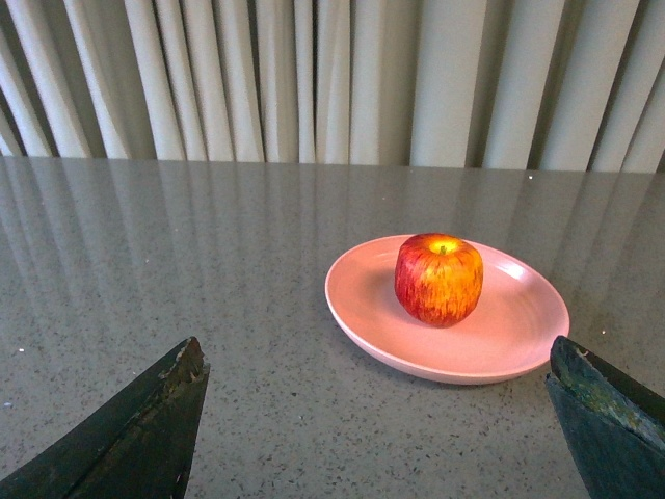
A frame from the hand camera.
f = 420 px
Side to side, the width of the apple is about 7 cm.
The camera sees the apple at a depth of 31 cm.
Measured point to point, the shallow pink plate near column 502, row 342 and the apple near column 437, row 267 are 8 cm apart.
